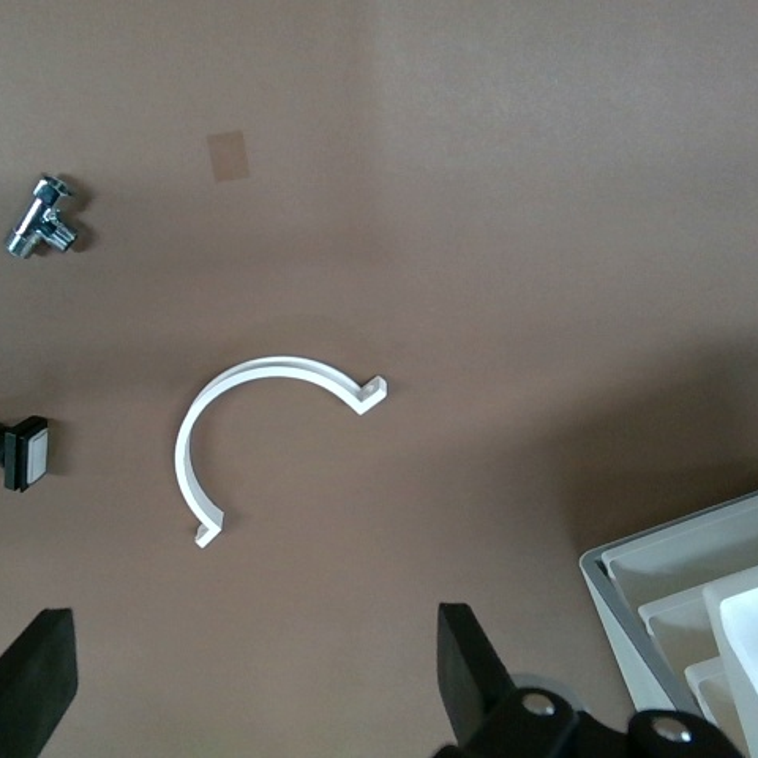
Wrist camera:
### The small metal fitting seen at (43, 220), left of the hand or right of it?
left

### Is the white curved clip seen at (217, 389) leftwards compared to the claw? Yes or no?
yes

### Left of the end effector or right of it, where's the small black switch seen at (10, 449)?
left

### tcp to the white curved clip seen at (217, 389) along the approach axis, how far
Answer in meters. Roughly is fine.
0.29 meters

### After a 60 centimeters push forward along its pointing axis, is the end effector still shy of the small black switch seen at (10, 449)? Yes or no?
no

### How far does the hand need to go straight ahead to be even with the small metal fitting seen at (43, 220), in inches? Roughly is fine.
10 inches

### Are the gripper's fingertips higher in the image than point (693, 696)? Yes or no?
yes

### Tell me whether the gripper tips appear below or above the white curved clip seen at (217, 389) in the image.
below

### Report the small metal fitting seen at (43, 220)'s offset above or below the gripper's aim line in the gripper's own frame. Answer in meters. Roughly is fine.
up: 0.15 meters

